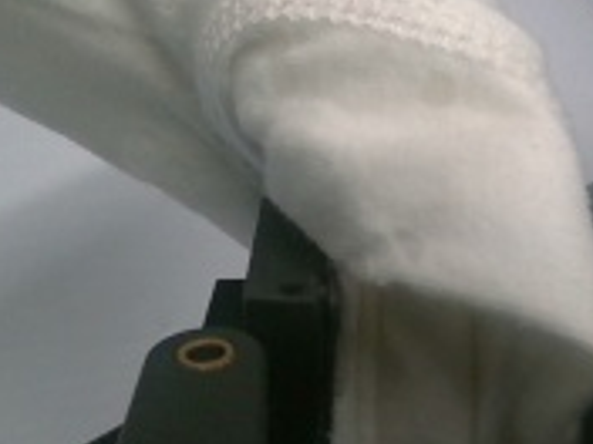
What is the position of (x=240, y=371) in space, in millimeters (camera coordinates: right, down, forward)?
(-5, 14, 70)

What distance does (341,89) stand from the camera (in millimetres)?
83

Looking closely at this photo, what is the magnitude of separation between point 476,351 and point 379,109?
1.13 inches

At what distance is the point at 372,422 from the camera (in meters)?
0.082

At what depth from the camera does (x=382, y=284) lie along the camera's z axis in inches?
3.06

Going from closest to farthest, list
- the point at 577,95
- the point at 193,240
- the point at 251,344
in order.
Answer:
the point at 251,344, the point at 193,240, the point at 577,95

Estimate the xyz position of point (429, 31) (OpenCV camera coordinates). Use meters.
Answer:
(0.016, -0.022, 0.085)

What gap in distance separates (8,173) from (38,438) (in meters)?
0.090

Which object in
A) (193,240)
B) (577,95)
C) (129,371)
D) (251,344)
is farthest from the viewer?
(577,95)

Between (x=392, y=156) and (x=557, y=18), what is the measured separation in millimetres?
426

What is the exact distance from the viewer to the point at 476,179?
3.12 inches

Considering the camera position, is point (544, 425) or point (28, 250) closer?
point (544, 425)

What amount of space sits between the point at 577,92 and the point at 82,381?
1.094 feet

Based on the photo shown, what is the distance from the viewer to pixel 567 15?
465 millimetres

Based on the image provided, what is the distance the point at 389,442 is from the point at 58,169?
20.5cm

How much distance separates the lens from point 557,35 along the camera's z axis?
1.475 feet

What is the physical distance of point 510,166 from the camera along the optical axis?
0.264 feet

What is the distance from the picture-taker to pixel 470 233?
0.251 feet

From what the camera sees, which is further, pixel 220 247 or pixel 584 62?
pixel 584 62

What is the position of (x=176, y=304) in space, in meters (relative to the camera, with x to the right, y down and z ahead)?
(-0.041, 0.029, 0.256)

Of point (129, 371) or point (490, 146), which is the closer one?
point (490, 146)

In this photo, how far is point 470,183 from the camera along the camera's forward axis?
7.9 cm
